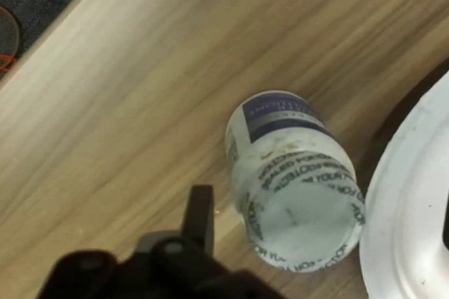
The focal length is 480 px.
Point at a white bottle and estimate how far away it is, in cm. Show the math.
Pixel: (300, 202)
Edge pixels: (235, 204), (347, 156)
Span in pixels = √((347 - 235)² + (204 - 156)²) = 122 px
True span ≈ 4.2 cm
Depth = focal length × true span / span in pixels = 480 × 4.2 / 122 = 16.5 cm
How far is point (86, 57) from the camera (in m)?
0.212
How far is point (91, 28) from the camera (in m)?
0.208
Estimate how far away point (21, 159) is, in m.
0.227
